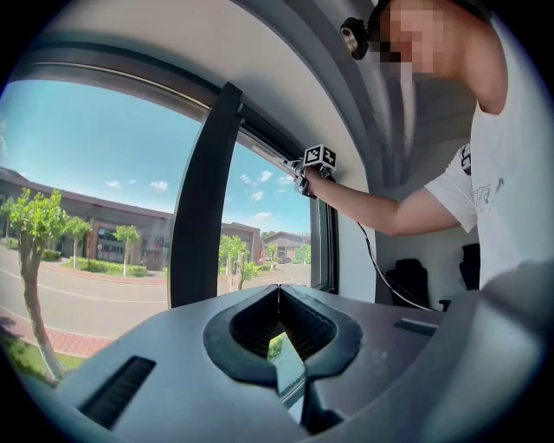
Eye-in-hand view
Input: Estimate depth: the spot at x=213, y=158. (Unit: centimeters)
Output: 31.5 cm.
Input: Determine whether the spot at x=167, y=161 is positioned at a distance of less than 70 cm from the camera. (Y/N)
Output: Y.
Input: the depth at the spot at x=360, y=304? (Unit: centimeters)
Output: 6.5 cm.
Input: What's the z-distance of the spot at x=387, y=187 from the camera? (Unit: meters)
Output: 1.510 m.
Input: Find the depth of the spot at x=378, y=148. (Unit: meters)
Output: 0.910 m.
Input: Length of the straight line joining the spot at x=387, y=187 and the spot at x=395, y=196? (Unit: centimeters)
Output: 17.9 cm.
